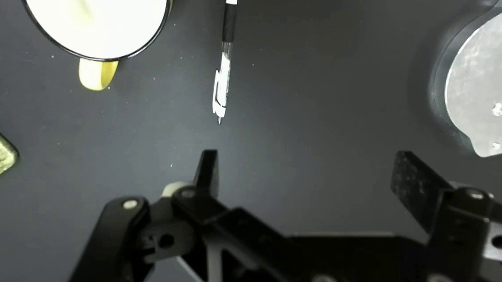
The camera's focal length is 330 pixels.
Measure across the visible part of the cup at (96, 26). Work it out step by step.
Real size ≈ 8.3 cm
Edge pixels: (37, 26), (163, 26)
Size in pixels = 163 − 37 = 126 px
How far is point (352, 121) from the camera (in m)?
0.38
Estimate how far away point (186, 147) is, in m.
0.36
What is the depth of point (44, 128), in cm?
33.1
